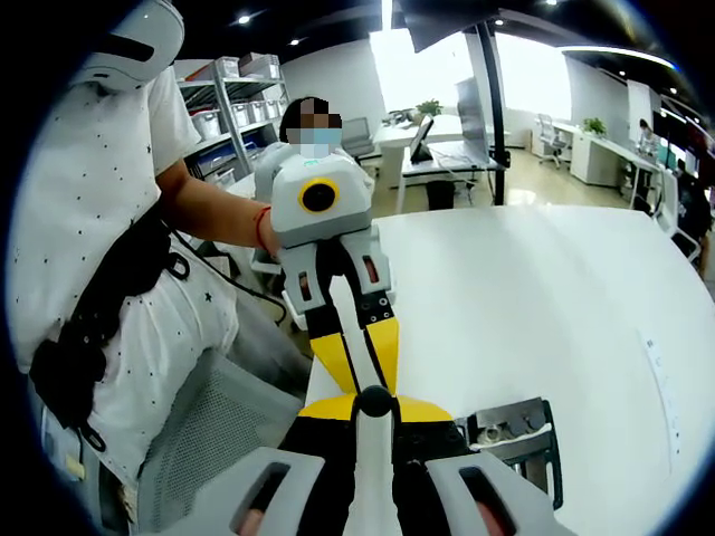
Seen from the camera, the spot at pixel 372,351 lies at a depth of 6 in.
From the viewpoint of this photo, the spot at pixel 426,341 is 13 in away.
Measured from the camera, the spot at pixel 542,194 is 79 in away.
The spot at pixel 440,233 is at a depth of 20 in.
Out of the spot at pixel 310,400 and the spot at pixel 278,185, the one further from the camera is the spot at pixel 310,400.
